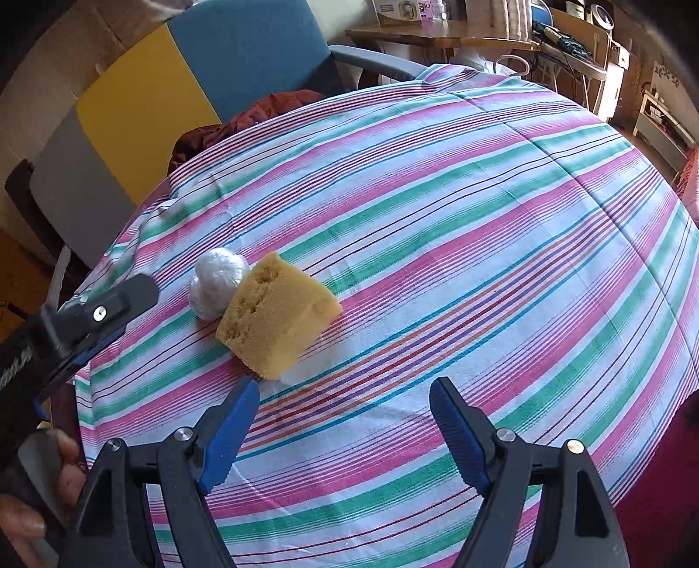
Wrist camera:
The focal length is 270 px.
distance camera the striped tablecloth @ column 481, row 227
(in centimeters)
Maybe 17.5 centimeters.
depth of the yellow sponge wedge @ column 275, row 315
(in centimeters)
Estimated at 15.0 centimeters.
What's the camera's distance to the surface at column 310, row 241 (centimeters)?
Approximately 20.7 centimeters.
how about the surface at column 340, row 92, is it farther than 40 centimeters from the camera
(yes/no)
yes
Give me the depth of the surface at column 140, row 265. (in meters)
0.239 meters or so.
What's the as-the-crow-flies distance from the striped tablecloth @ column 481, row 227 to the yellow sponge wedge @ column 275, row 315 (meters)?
Somewhere around 0.157 meters.
